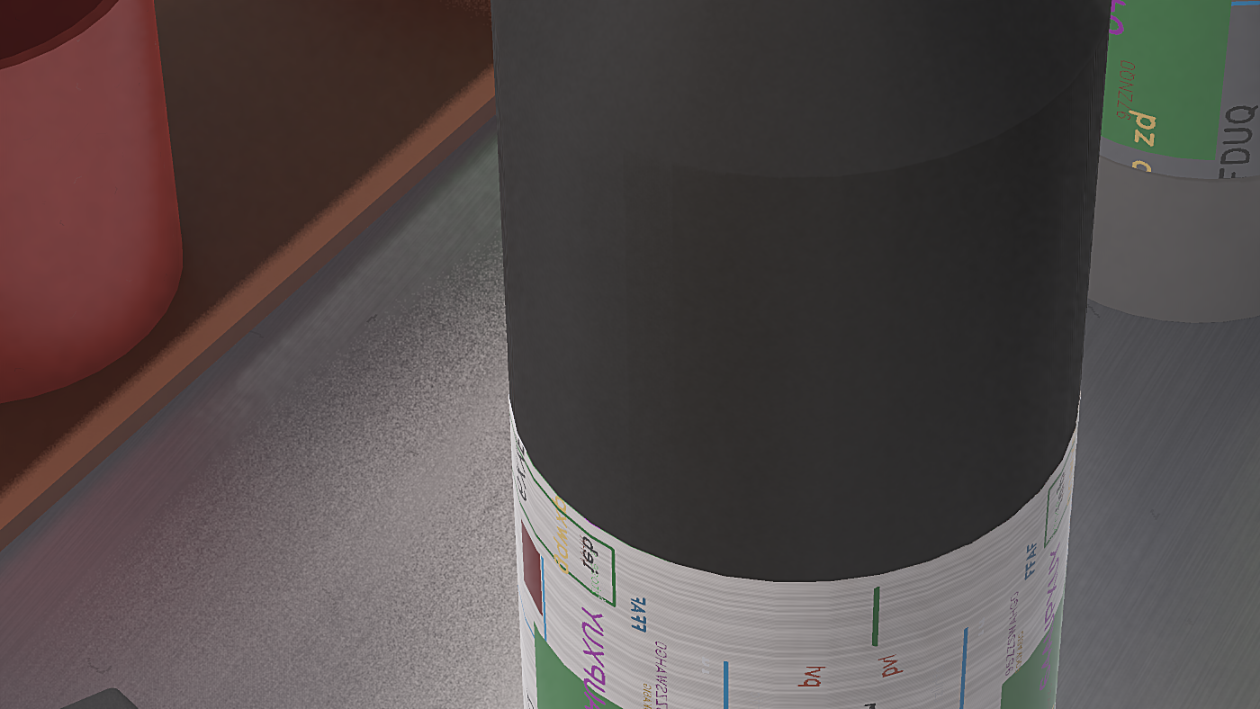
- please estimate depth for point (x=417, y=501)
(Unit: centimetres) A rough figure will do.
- 83 centimeters.
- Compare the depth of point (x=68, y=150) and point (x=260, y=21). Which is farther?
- Point (x=260, y=21).
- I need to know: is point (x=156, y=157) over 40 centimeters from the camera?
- Yes.
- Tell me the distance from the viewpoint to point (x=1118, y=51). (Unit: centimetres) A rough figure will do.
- 83 centimeters.
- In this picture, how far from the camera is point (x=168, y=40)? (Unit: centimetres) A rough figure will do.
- 94 centimeters.
